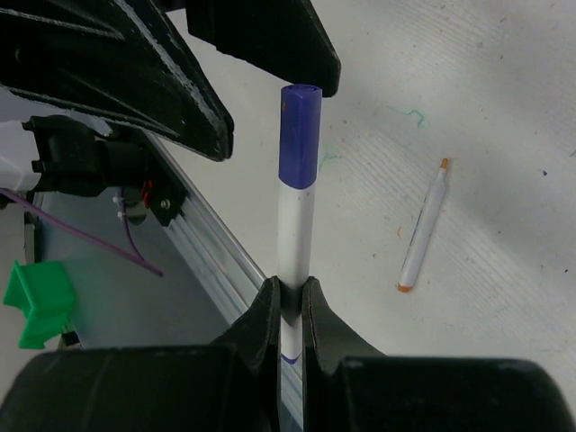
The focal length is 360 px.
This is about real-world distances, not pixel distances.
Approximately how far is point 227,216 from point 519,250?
0.303m

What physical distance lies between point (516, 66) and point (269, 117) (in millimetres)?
223

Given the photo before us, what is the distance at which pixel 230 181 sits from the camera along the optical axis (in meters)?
0.420

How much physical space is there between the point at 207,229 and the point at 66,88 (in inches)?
13.95

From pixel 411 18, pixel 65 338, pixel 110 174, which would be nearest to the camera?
pixel 411 18

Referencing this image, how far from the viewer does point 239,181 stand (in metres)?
0.410

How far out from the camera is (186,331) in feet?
1.656

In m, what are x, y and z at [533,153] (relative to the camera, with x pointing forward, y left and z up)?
(0.236, -0.160, 0.046)

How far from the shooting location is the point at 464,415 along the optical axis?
1.32 inches

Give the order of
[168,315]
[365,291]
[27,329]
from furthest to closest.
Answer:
1. [27,329]
2. [168,315]
3. [365,291]

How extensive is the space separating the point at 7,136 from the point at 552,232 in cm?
49.3

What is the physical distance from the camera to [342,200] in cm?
32.9

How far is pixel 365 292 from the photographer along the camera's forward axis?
0.325 meters

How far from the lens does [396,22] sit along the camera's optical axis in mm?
281

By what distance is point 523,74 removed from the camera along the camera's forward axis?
23.4 centimetres

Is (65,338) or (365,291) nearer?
(365,291)

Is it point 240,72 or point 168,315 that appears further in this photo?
point 168,315

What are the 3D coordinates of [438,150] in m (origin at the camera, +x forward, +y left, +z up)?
(0.272, -0.111, 0.055)

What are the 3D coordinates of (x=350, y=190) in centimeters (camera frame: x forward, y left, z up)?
(32.4, -5.0, 2.9)

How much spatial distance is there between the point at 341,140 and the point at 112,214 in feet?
1.489

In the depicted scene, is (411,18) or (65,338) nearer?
(411,18)

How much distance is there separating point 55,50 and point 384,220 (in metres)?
0.257

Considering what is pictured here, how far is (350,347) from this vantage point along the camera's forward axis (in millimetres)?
75
